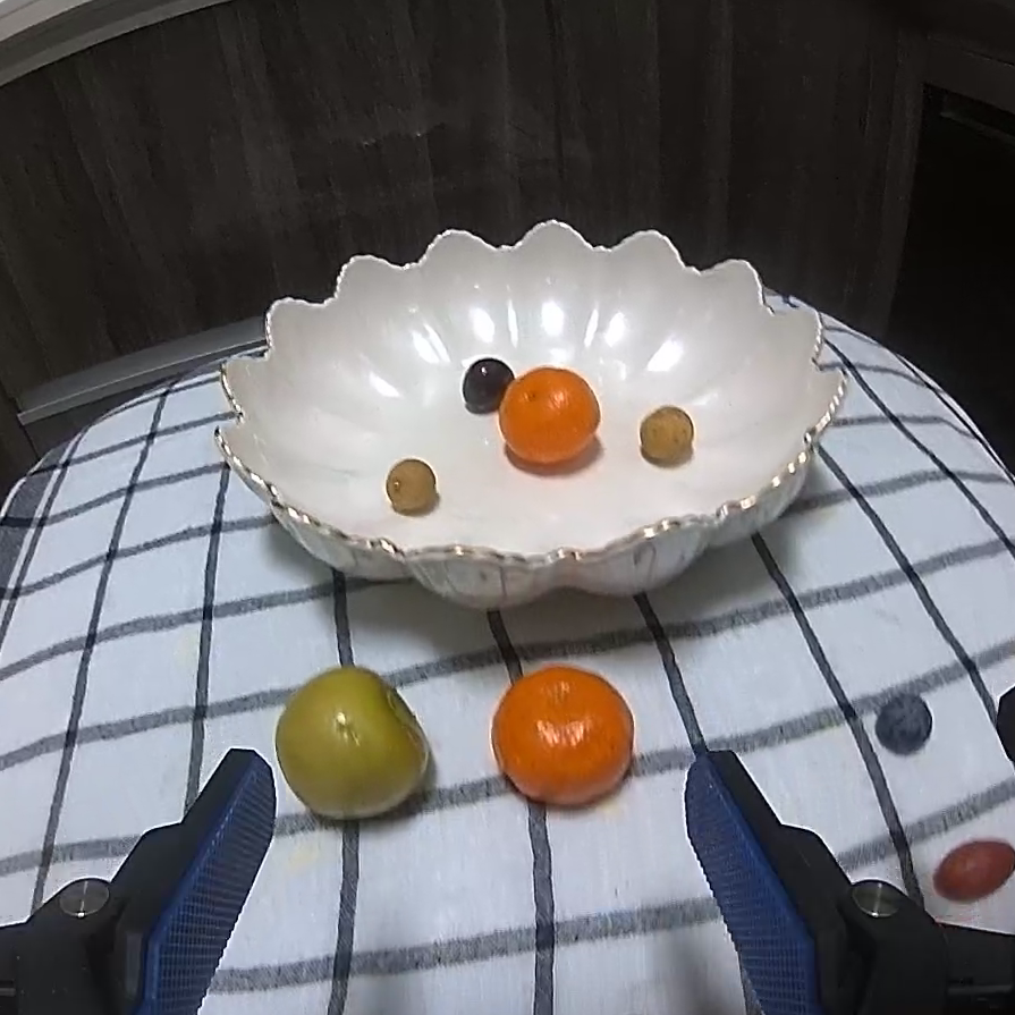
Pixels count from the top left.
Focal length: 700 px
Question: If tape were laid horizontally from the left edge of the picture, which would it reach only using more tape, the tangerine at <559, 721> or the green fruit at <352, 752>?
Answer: The tangerine

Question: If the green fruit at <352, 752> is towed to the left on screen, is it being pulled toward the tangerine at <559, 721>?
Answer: No

